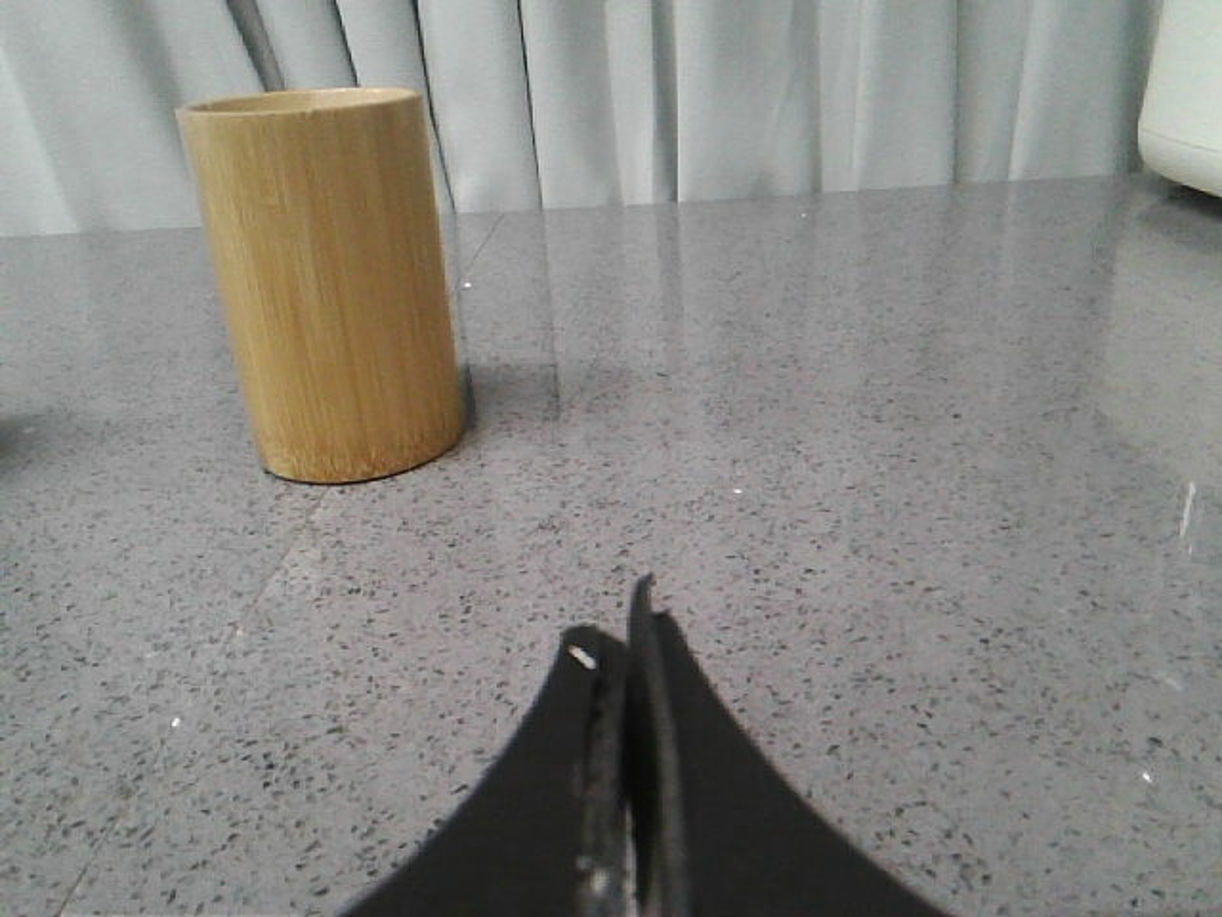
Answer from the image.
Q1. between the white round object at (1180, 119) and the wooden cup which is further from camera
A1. The white round object

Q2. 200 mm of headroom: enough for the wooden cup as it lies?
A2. Yes

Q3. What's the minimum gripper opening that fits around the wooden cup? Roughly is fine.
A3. Around 76 mm

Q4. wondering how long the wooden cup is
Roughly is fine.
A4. Around 148 mm

